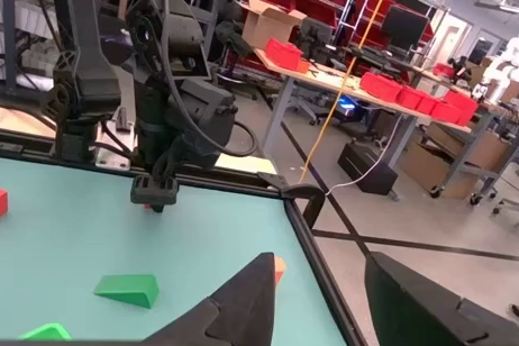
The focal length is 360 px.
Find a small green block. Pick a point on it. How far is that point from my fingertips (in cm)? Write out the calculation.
Where the fingertips would meet: at (319, 265), depth ≈ 10.9 cm
Small green block: at (131, 290), depth ≈ 38.7 cm
Forward = object depth - fingertip depth = 38.7 - 10.9 = 27.8 cm
Right of the fingertips ≈ -17.4 cm
Down from the fingertips ≈ 7.4 cm
Total distance = √(forward² + right² + down²) = √(27.8² + (-17.4)² + 7.4²) = 33.6 cm
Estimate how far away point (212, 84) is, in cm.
42.0
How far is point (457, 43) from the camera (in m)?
4.17
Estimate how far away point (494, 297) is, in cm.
232.4
